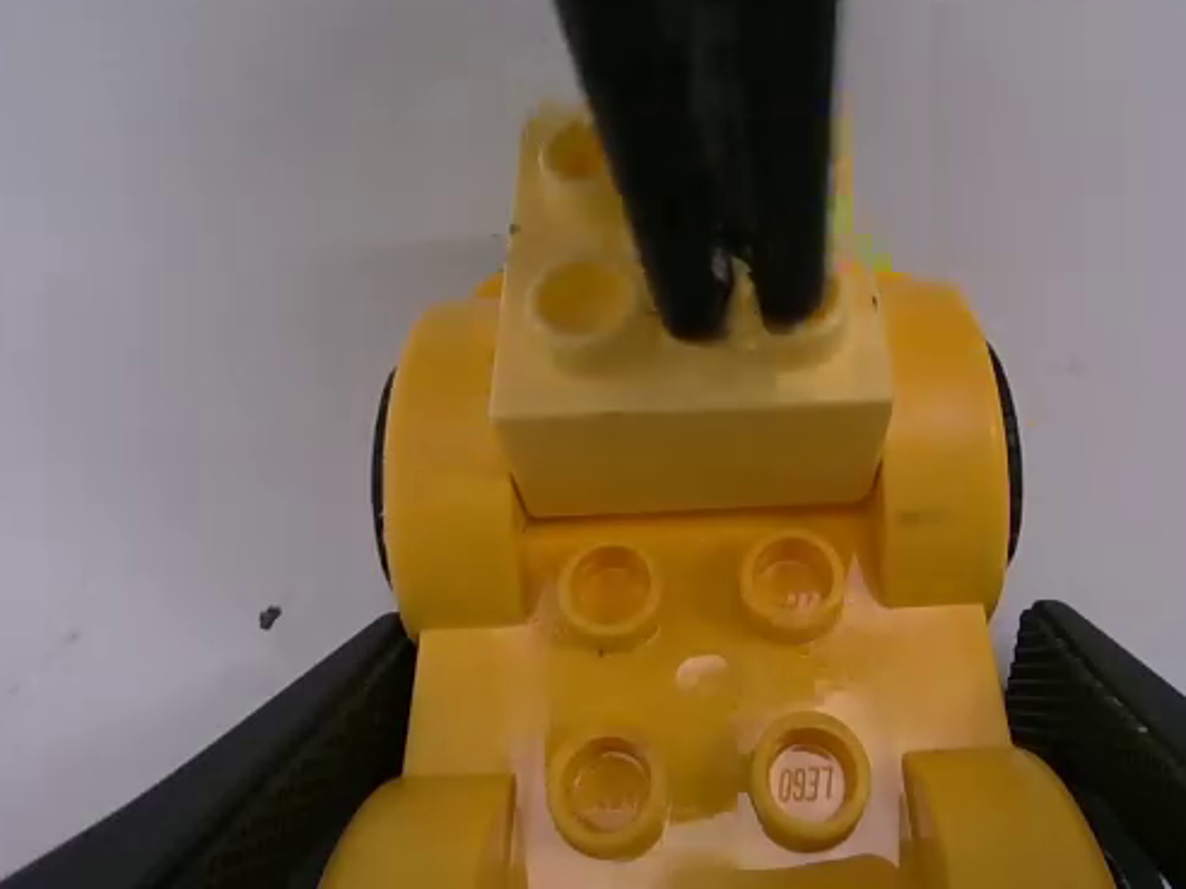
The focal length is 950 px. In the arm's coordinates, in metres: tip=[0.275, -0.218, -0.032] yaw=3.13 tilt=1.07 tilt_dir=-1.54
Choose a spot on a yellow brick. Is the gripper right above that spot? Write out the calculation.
Yellow brick: at (695, 451)
Spot straight below the gripper: (724, 661)
Error right in the image ≈ 0.000 m
Error up in the image ≈ 0.009 m
Image right, in the arm's axes = (cos(yaw), sin(yaw)) = (cos(3.13), sin(3.13)) = (-1.000, 0.012)
Image up, in the arm's axes = (-sin(yaw), cos(yaw)) = (-0.012, -1.000)
Move = error right * image right + error up * image up = 0.000 * (-1.000, 0.012) + 0.009 * (-0.012, -1.000) = (0.000, -0.009) m
New position = tip + move = (0.275, -0.218) + (0.000, -0.009) = (0.275, -0.227) m
Distance to move = sqrt(0.000^2 + (-0.009)^2) = 0.009 m
Lined up (within 0.02 m)? 0.009 < 0.02, so yes
